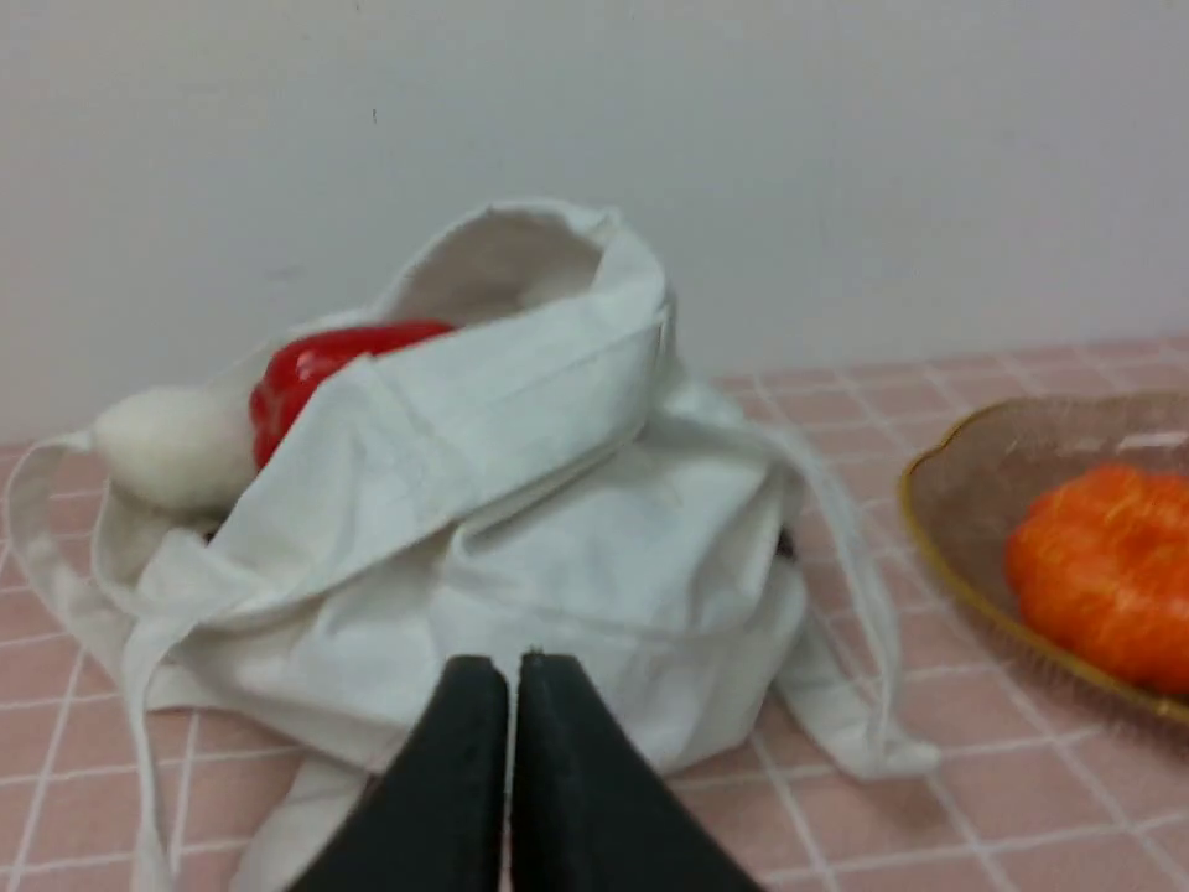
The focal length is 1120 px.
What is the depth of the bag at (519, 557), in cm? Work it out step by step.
Physical size: about 19.9 cm
Opposite edges: (126, 703), (811, 450)
Size in the image = sqrt((811 - 126)^2 + (703 - 450)^2) = 730 px
Depth = focal length * physical size / size in the image = 1120 * 19.9 / 730 = 30.5 cm
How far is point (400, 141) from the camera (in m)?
0.529
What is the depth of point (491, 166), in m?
0.543
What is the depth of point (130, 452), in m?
0.349
